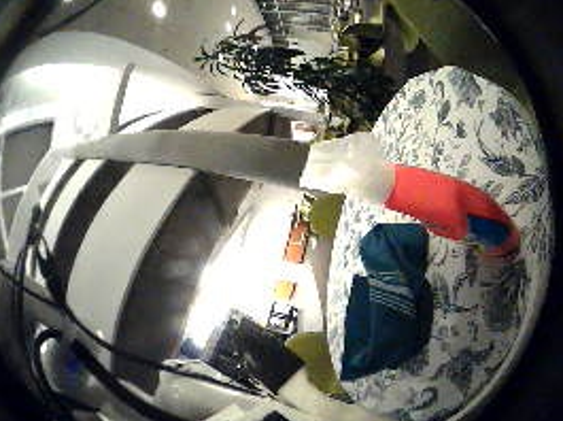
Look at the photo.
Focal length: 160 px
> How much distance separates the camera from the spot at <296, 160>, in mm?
1932 mm
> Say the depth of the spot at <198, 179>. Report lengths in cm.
220.8 cm
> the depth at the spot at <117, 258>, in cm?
129.7 cm
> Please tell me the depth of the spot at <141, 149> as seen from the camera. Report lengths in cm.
211.5 cm
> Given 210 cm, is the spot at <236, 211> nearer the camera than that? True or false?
false
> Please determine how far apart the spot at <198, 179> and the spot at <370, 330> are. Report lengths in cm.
252.2 cm
